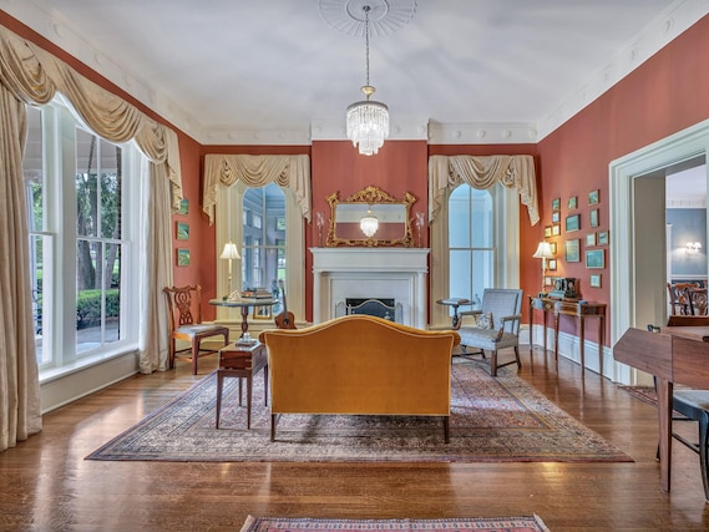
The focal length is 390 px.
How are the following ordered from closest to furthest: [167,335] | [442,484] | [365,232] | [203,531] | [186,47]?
[203,531] < [442,484] < [186,47] < [167,335] < [365,232]

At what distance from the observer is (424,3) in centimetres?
320

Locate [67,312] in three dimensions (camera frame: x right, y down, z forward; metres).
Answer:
(-2.71, 0.44, 3.83)

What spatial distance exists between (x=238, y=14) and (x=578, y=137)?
4.13m

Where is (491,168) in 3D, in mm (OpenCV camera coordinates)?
(2096, -1483, 5943)

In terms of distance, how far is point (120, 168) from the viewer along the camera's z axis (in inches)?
183

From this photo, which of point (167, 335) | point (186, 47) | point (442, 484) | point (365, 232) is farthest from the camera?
point (365, 232)

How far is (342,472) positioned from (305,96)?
14.5 feet

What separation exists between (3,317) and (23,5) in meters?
2.42

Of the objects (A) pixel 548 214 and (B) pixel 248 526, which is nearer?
(B) pixel 248 526

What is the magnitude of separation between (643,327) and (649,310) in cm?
18

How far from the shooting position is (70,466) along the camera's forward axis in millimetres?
2483

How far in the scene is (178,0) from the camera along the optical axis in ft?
10.6

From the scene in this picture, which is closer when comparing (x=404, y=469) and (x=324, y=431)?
(x=404, y=469)

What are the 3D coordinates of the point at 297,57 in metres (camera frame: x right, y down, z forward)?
(-0.59, -2.17, 4.13)

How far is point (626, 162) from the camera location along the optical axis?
3.93 metres

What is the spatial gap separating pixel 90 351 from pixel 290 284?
9.21 ft

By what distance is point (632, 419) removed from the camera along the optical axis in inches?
120

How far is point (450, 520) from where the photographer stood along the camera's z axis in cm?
190

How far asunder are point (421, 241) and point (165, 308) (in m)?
3.61

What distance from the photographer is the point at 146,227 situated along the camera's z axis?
4691 mm

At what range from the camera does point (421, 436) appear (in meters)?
2.83

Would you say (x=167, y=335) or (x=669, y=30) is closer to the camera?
(x=669, y=30)
